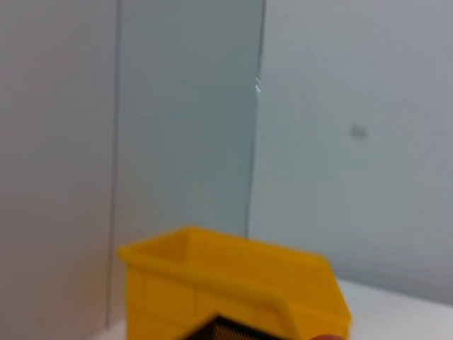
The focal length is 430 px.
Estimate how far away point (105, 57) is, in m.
0.487
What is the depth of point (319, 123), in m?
0.846
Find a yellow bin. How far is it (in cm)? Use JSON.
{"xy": [191, 274], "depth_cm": 40.9}
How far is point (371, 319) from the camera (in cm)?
63.4
